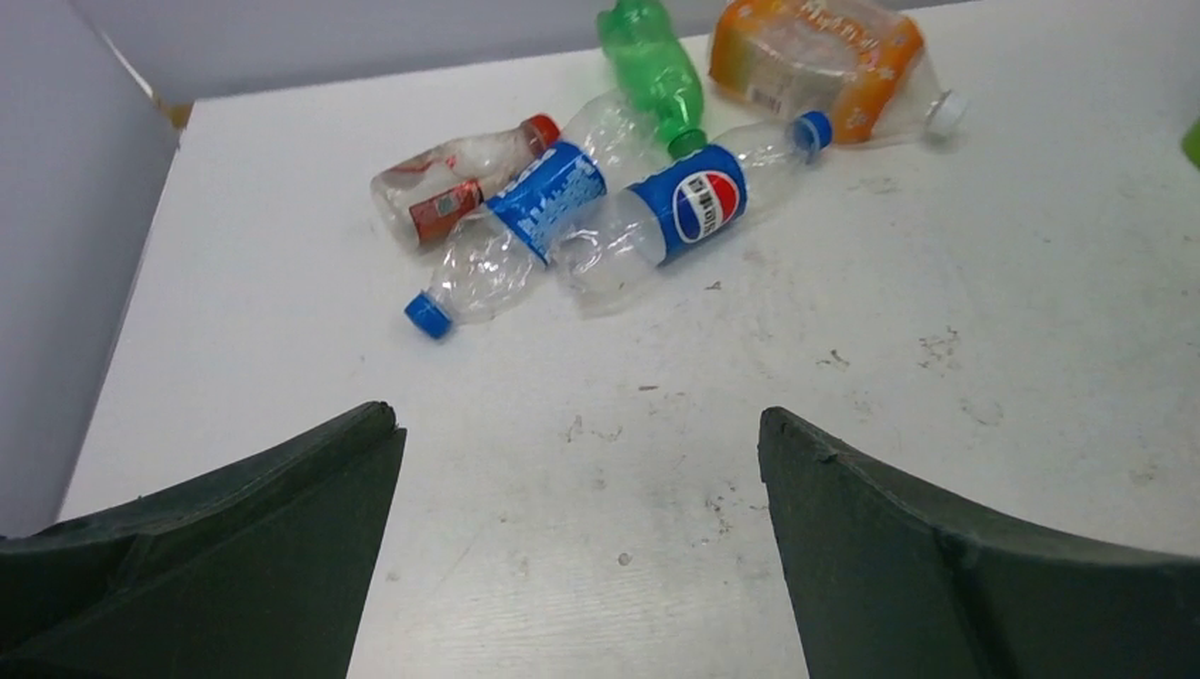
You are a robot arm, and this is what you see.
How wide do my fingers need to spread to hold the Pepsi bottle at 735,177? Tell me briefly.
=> Looks like 53 mm.
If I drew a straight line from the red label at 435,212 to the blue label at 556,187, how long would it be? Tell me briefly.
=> About 88 mm apart.
